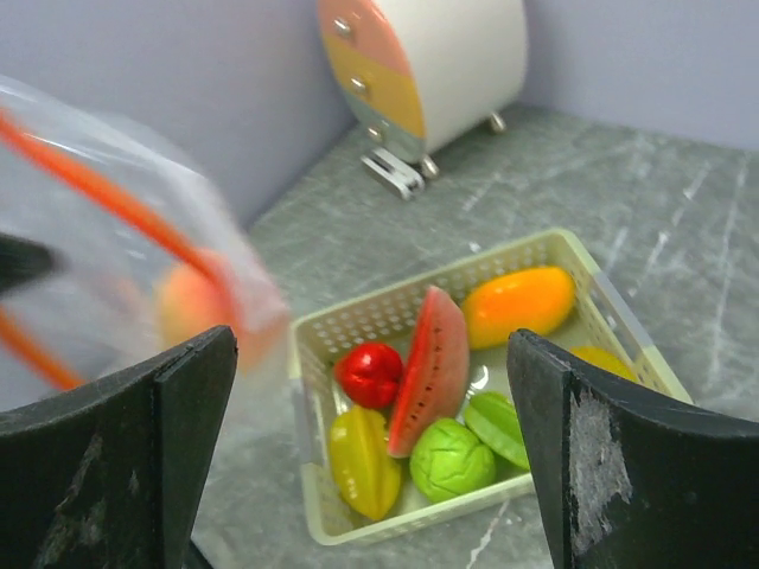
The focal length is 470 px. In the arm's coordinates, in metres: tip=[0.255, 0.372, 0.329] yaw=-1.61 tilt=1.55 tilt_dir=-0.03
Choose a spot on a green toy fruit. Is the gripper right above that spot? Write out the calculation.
Green toy fruit: pixel (452, 465)
Going straight down, the gripper lands at: (478, 504)
Gap right in the picture ≈ -0.018 m
Gap up in the picture ≈ 0.032 m
Picture right, in the arm's axes = (cos(yaw), sin(yaw)) = (cos(-1.61), sin(-1.61)) = (-0.039, -0.999)
Picture up, in the arm's axes = (-sin(yaw), cos(yaw)) = (0.999, -0.039)
Move = gap right × picture right + gap up × picture up = -0.018 × (-0.039, -0.999) + 0.032 × (0.999, -0.039) = (0.033, 0.017) m
Target = tip + move = (0.255, 0.372) + (0.033, 0.017) = (0.288, 0.389) m
Length of the move = √(0.033² + 0.017²) = 0.037 m
Lined up (within 0.02 m)? 0.037 ≥ 0.02, so no
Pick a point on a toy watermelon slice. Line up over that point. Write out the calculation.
Toy watermelon slice: pixel (435, 376)
Going straight down, the gripper lands at: (478, 504)
Gap right in the picture ≈ -0.027 m
Gap up in the picture ≈ 0.113 m
Picture right, in the arm's axes = (cos(yaw), sin(yaw)) = (cos(-1.61), sin(-1.61)) = (-0.039, -0.999)
Picture up, in the arm's axes = (-sin(yaw), cos(yaw)) = (0.999, -0.039)
Move = gap right × picture right + gap up × picture up = -0.027 × (-0.039, -0.999) + 0.113 × (0.999, -0.039) = (0.114, 0.023) m
Target = tip + move = (0.255, 0.372) + (0.114, 0.023) = (0.369, 0.395) m
Length of the move = √(0.114² + 0.023²) = 0.116 m
Lined up before the move (within 0.02 m)? 0.116 ≥ 0.02, so no
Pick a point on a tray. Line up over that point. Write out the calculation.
Tray: pixel (383, 314)
Going straight down, the gripper lands at: (478, 504)
Gap right in the picture ≈ -0.081 m
Gap up in the picture ≈ 0.196 m
Picture right, in the arm's axes = (cos(yaw), sin(yaw)) = (cos(-1.61), sin(-1.61)) = (-0.039, -0.999)
Picture up, in the arm's axes = (-sin(yaw), cos(yaw)) = (0.999, -0.039)
Move = gap right × picture right + gap up × picture up = -0.081 × (-0.039, -0.999) + 0.196 × (0.999, -0.039) = (0.199, 0.073) m
Target = tip + move = (0.255, 0.372) + (0.199, 0.073) = (0.454, 0.445) m
Length of the move = √(0.199² + 0.073²) = 0.212 m
Lined up before the move (within 0.02 m)? 0.212 ≥ 0.02, so no
